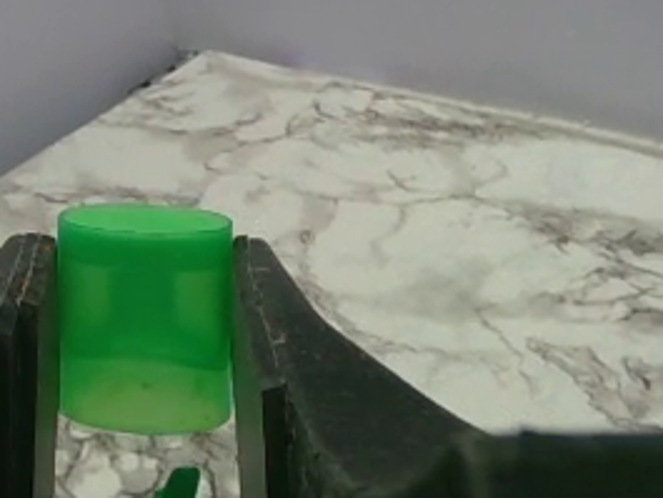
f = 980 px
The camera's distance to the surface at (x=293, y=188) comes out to 61.5 centimetres.
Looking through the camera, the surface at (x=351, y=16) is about 69.8 centimetres away.
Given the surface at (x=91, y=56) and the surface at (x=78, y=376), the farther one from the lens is the surface at (x=91, y=56).
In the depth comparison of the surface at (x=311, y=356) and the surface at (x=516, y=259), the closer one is the surface at (x=311, y=356).
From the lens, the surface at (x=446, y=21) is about 64.6 centimetres away.
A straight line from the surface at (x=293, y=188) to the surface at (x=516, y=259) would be 15.2 centimetres long.
